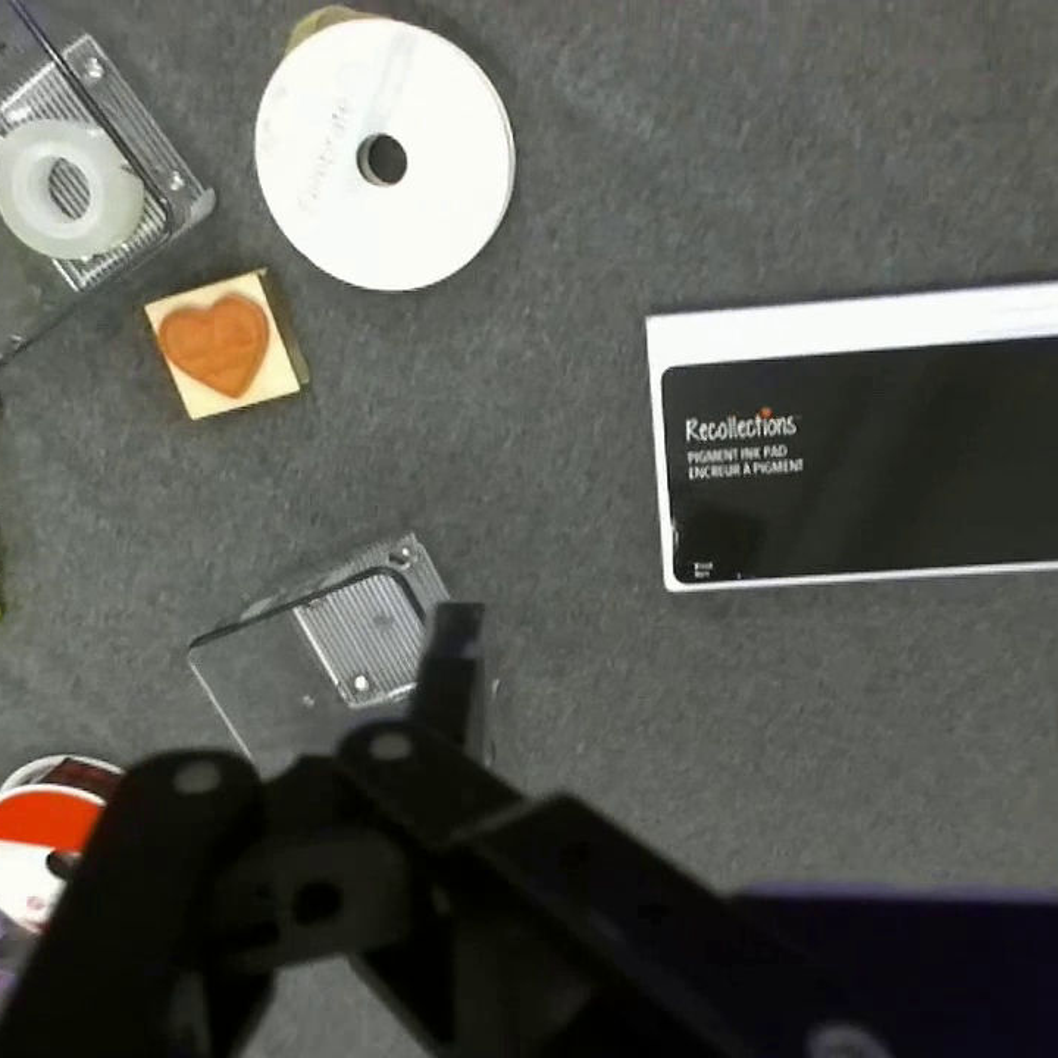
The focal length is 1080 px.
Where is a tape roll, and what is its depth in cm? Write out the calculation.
Location: (385, 130)
Endpoints: (265, 95), (502, 214)
Size in the image = √((502 - 265)² + (214 - 95)²) = 265 px
True size ≈ 10.0 cm
Depth = focal length · true size / size in the image = 1080 · 10.0 / 265 = 40.8 cm
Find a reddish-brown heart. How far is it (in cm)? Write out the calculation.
Location: (215, 340)
Endpoints: (174, 312), (262, 361)
Size in the image = √((262 - 174)² + (361 - 312)²) = 101 px
True size ≈ 4.0 cm
Depth = focal length · true size / size in the image = 1080 · 4.0 / 101 = 42.8 cm
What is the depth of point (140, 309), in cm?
46.9
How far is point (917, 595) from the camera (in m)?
0.50
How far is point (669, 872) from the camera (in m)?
0.09
